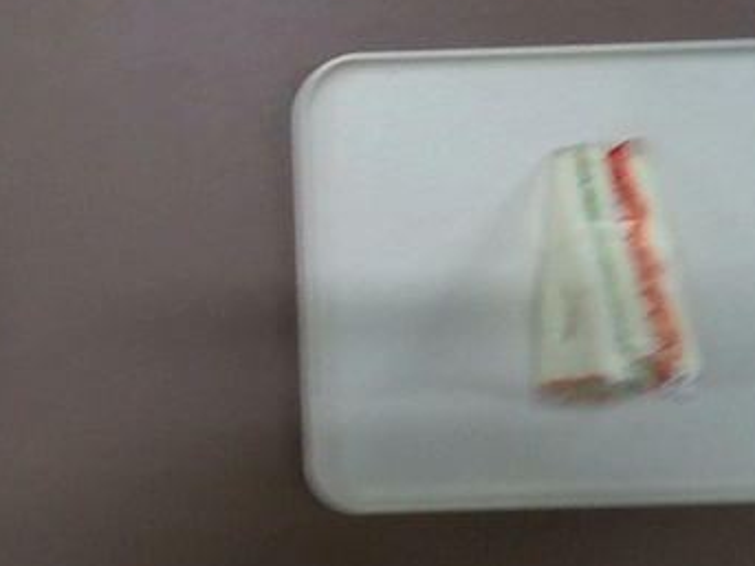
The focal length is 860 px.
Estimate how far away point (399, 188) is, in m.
0.47
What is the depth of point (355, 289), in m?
0.49
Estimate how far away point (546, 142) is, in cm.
46.3
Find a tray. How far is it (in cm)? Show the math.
Pixel: (428, 265)
Endpoints: (643, 44), (659, 504)
Apparent size = sqrt((659 - 643)^2 + (504 - 44)^2) = 460 px
Physical size ≈ 26.6 cm
Distance = focal length * physical size / apparent size = 860 * 26.6 / 460 = 49.7 cm
